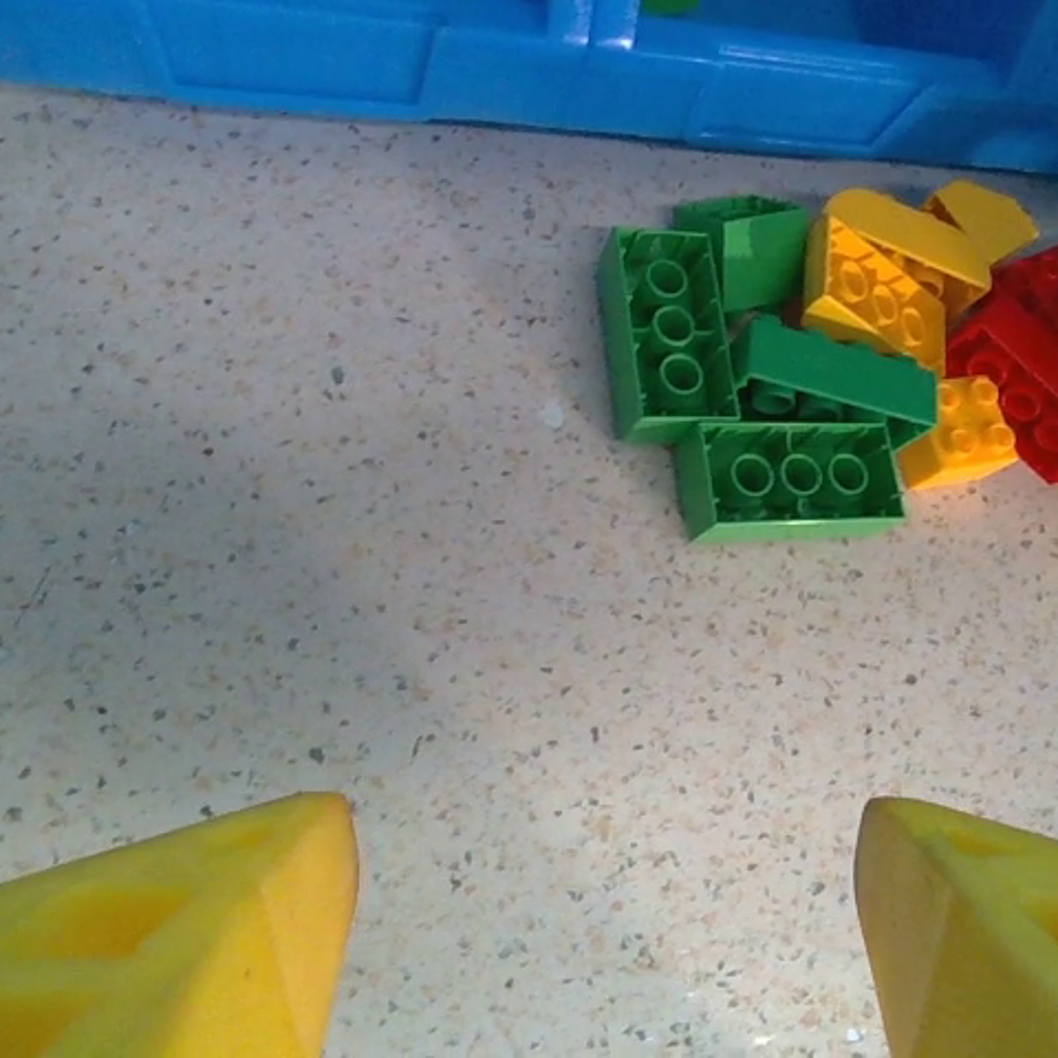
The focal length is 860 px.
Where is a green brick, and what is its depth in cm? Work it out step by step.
Pixel: (752, 479)
Edges: (678, 484), (898, 478)
Size in the image = sqrt((898 - 678)**2 + (484 - 478)**2) = 220 px
Physical size ~ 6.8 cm
Distance = focal length * physical size / size in the image = 860 * 6.8 / 220 = 26.6 cm
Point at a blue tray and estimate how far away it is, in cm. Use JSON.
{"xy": [953, 82], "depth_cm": 27.0}
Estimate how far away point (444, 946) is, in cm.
21.1
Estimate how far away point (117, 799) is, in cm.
20.1
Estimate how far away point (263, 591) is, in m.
0.223
